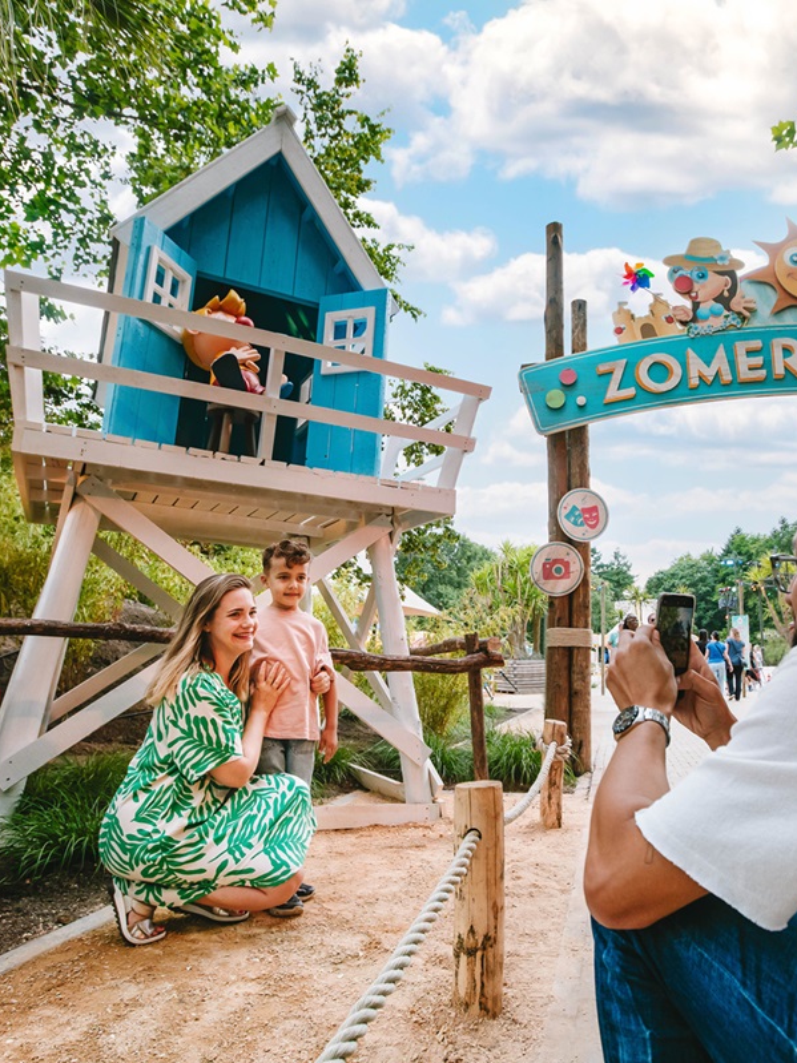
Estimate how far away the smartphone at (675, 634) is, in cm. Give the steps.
Edges: (681, 593), (674, 676)
Physical span parallel to the image plane ≈ 21.0 cm
Span in pixels = √((681 - 674)² + (676 - 593)²) = 83 px
Focal length ≈ 750 px
Depth = focal length · physical span / span in pixels = 750 · 21.0 / 83 = 189.8 cm
